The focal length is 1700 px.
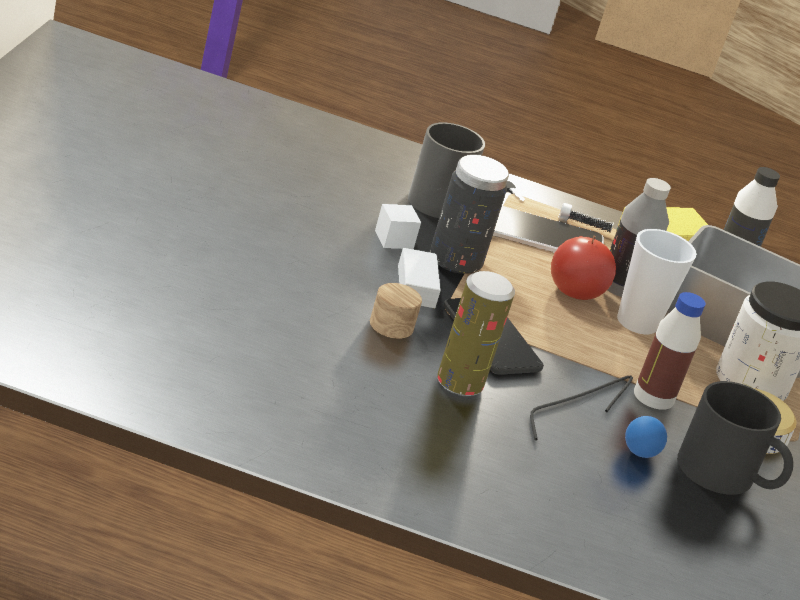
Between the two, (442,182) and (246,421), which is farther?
(442,182)

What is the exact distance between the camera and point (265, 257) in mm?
1984

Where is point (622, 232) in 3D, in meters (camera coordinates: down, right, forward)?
(-0.083, 0.272, 2.073)

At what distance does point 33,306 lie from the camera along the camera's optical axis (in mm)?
1790

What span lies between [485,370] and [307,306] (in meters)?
0.227

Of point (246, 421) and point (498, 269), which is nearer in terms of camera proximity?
point (246, 421)

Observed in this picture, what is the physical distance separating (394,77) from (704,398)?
8.985ft

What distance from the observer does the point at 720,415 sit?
185.5 centimetres

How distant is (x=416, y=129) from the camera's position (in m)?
4.198

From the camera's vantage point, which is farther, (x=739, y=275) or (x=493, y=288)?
(x=739, y=275)

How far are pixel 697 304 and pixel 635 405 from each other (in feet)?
0.458

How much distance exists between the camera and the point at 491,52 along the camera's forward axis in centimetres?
471.5

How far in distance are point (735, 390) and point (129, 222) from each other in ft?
2.355

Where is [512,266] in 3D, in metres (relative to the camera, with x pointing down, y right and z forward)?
(-0.042, 0.140, 2.103)

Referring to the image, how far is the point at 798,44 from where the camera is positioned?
474.5 cm

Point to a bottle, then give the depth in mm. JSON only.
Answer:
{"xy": [671, 353], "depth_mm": 1873}

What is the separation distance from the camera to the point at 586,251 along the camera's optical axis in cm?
203.4

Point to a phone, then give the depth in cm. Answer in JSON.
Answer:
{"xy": [537, 230], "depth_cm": 217.9}

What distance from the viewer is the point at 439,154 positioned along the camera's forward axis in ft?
6.957
